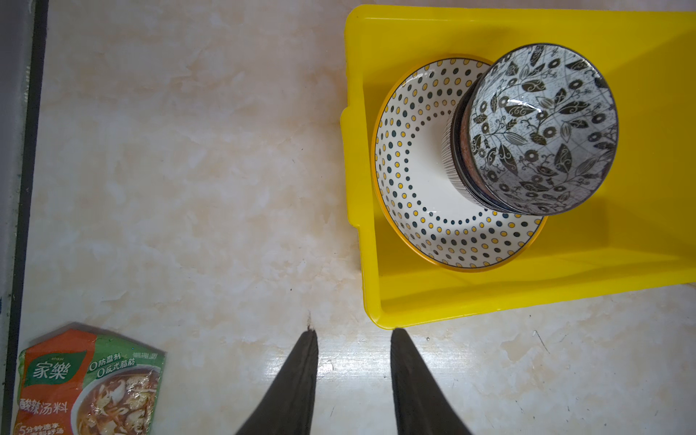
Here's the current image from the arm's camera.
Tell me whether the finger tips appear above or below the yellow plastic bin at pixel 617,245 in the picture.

Below

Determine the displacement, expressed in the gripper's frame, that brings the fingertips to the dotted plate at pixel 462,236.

Right 123 millimetres, down 57 millimetres and forward 161 millimetres

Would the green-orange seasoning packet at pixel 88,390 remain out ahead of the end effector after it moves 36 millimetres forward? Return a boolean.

True

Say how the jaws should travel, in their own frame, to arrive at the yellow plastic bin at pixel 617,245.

Right 353 millimetres, down 98 millimetres and forward 200 millimetres

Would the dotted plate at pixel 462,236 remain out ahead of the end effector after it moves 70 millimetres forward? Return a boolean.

True

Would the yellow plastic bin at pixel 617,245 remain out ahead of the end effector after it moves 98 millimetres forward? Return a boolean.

True

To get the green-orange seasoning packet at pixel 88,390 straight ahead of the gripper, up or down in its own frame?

Down

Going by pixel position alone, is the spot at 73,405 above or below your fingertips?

Below

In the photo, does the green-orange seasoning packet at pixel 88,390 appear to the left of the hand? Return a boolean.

True

